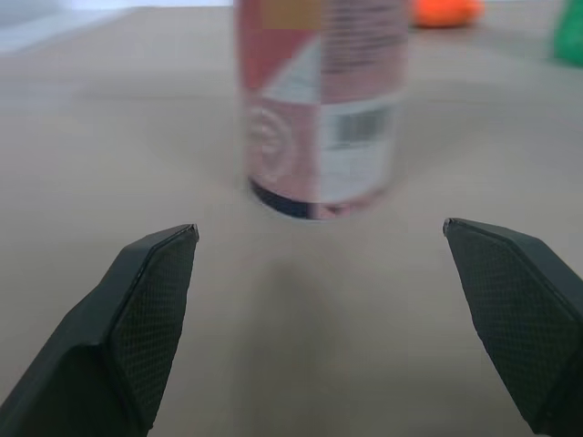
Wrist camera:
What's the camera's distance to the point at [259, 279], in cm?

Around 11.7 cm.

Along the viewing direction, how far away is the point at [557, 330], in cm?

Depth: 6.0 cm.

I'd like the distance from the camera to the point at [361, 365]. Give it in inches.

Somewhere near 3.6 in.

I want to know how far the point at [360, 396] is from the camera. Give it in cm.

The depth is 8.6 cm.

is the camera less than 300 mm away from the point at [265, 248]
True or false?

true

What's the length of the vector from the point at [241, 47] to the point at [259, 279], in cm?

About 8.0 cm apart.

